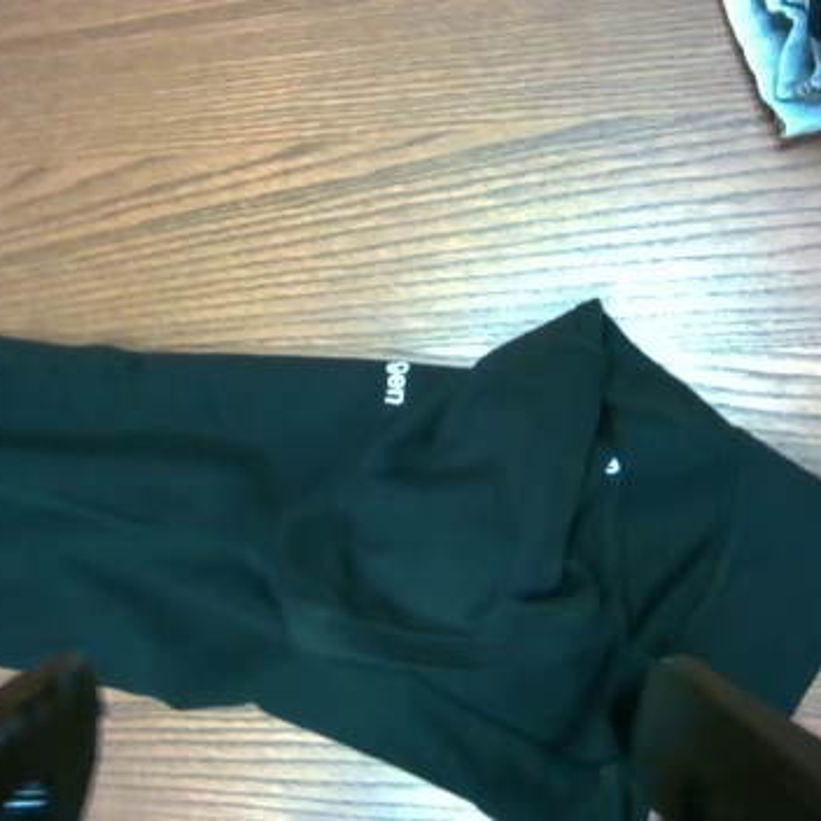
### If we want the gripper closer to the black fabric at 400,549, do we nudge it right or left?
right

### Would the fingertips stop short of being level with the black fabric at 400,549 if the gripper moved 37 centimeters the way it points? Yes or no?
no

